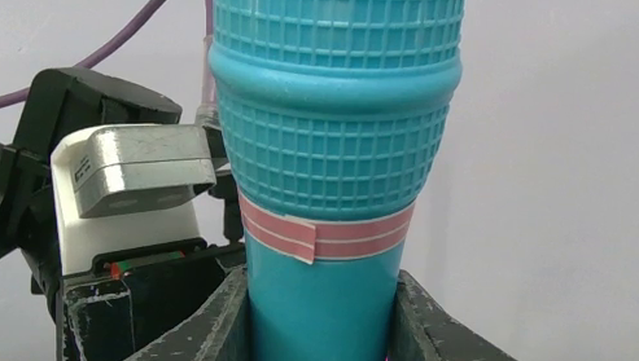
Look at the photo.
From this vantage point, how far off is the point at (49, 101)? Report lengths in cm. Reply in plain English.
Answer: The range from the camera to the point at (49, 101) is 27.0 cm.
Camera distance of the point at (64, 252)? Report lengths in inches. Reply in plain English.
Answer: Along the camera's viewing axis, the point at (64, 252) is 8.2 in out.
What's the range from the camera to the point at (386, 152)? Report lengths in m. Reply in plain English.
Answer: The distance between the lens and the point at (386, 152) is 0.096 m.
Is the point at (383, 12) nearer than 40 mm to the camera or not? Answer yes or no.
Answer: No
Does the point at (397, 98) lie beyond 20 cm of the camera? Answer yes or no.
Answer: No
